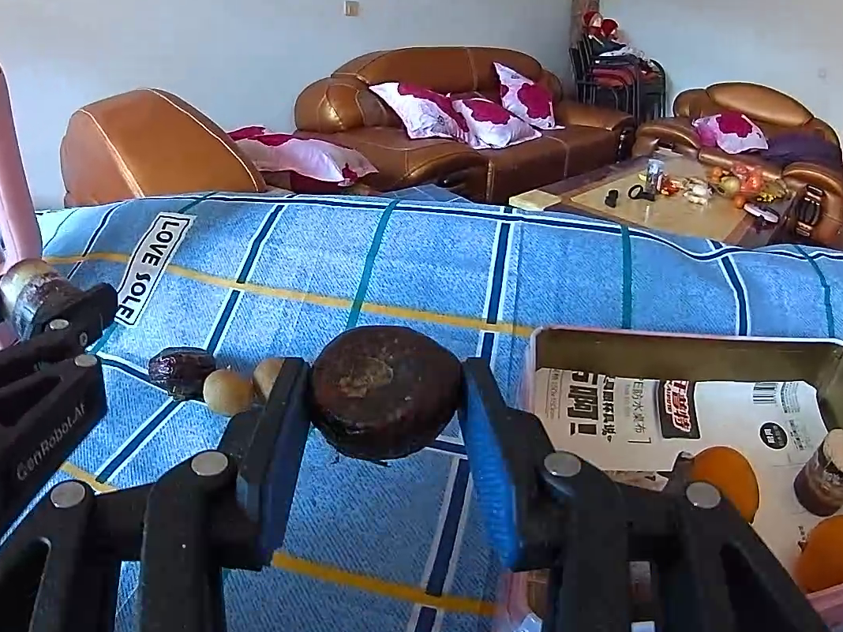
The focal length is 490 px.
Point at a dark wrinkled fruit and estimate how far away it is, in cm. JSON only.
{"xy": [179, 369], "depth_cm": 22.6}
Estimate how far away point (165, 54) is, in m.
1.979
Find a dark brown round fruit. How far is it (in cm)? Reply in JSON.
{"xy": [385, 387], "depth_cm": 10.6}
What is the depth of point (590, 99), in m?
3.525
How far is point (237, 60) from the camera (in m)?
2.215
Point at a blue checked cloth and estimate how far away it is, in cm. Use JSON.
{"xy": [263, 276], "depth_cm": 30.6}
